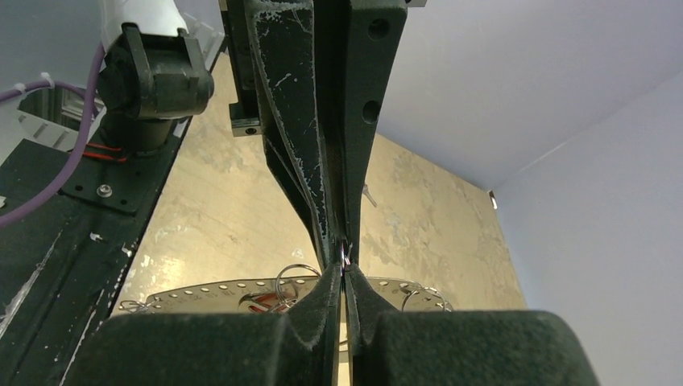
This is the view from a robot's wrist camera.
Operator: depth from camera for pixel x=188, y=112
Report lengths in inches. Round it.
Robot: It's about 14 in away.
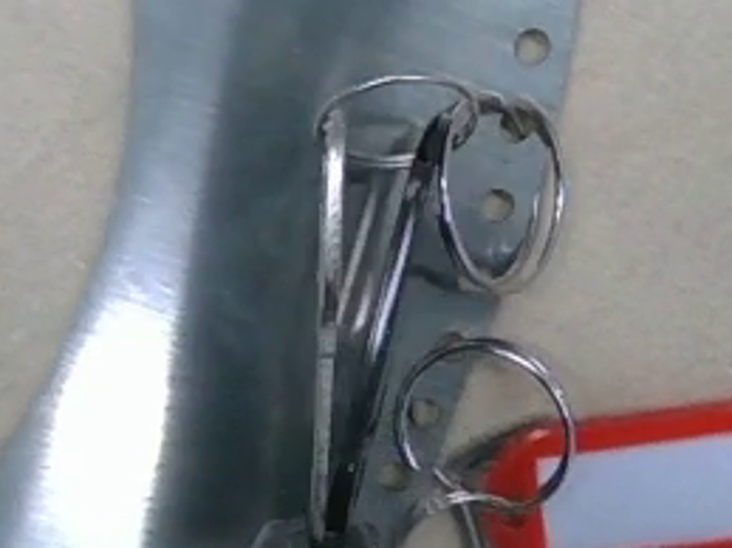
Operator: depth from camera for pixel x=555, y=63
Report lengths in inches. Round it.
Robot: It's about 6 in away.
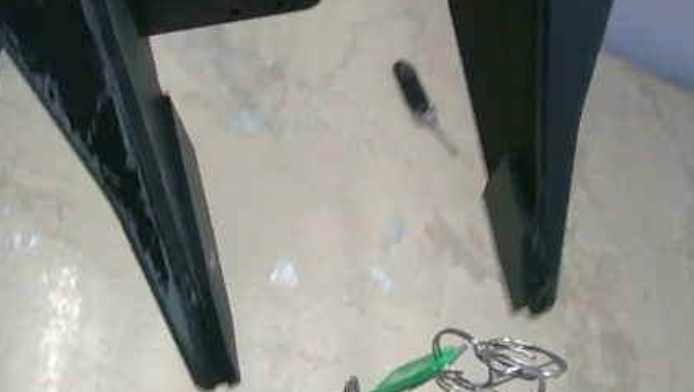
Operator: depth from camera for pixel x=658, y=157
Report lengths in inches. Round it.
Robot: It's about 28 in away.
